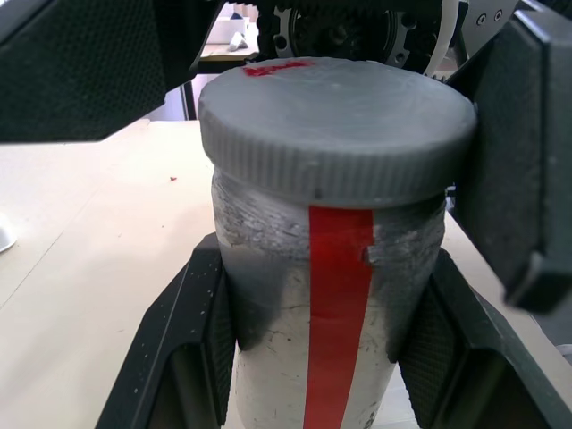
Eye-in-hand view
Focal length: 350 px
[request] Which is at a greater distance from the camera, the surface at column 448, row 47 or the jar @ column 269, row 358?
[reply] Between the surface at column 448, row 47 and the jar @ column 269, row 358, the object deeper in the scene is the surface at column 448, row 47.
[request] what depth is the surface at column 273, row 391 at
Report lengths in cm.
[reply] From the viewpoint of this photo, the surface at column 273, row 391 is 7.7 centimeters away.
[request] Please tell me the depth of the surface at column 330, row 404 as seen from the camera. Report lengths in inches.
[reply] Relative to the camera, the surface at column 330, row 404 sits at a depth of 3.0 inches.
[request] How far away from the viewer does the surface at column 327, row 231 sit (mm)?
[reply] The surface at column 327, row 231 has a depth from the camera of 54 millimeters.
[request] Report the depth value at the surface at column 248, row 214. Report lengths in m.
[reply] Relative to the camera, the surface at column 248, row 214 sits at a depth of 0.058 meters.
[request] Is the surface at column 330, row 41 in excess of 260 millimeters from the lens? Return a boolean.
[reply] false
